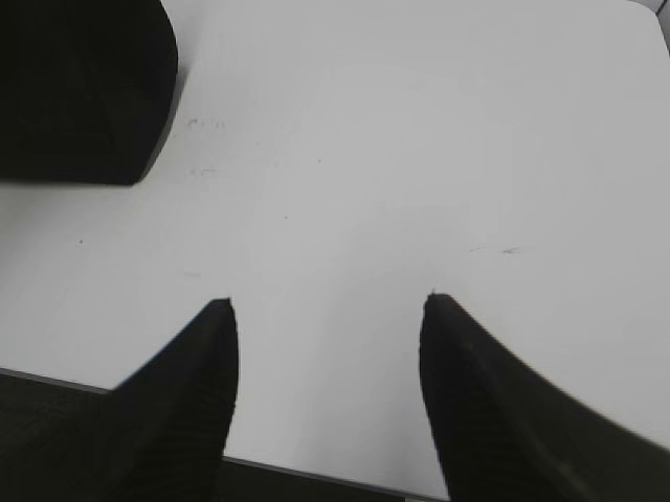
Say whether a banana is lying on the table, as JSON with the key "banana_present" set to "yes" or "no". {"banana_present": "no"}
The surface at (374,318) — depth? 33.4 centimetres.
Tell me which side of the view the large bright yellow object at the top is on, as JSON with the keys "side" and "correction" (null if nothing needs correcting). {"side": "left", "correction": "The large object at the top is black, not bright yellow."}
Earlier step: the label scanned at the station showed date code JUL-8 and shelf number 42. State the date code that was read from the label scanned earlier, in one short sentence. The date code on the scanned label was JUL-8.
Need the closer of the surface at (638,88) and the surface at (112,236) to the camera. The surface at (112,236).
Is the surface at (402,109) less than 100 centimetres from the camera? Yes.
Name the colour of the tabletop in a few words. White or pale grey
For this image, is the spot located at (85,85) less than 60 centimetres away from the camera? Yes.
